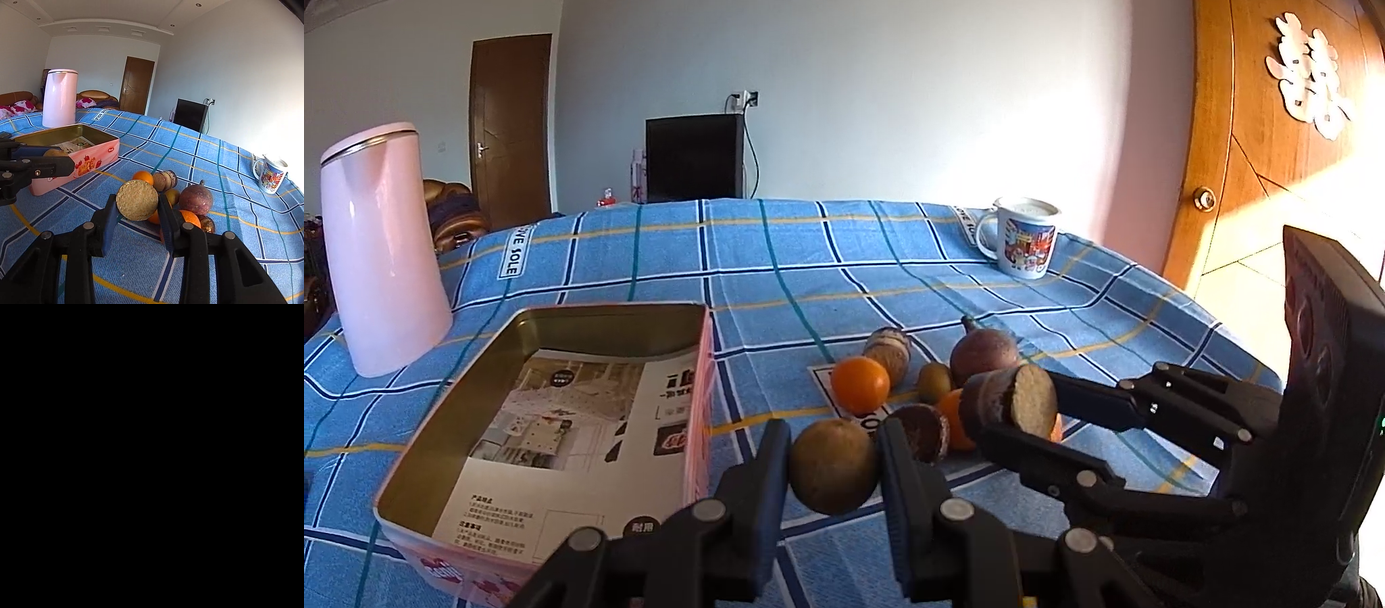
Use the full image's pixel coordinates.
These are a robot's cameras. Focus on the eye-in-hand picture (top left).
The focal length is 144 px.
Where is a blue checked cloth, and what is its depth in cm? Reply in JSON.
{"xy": [205, 150], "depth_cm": 43.0}
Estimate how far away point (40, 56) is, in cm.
260.1
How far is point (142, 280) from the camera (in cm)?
10.2
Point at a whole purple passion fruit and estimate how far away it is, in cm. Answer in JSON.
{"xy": [196, 199], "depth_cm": 17.2}
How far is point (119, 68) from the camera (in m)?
3.708
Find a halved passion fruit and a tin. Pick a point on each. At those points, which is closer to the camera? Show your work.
Halved passion fruit: at (137, 200), depth ≈ 10.9 cm
Tin: at (97, 161), depth ≈ 26.1 cm
Depths: 10.9 < 26.1
Closer: halved passion fruit
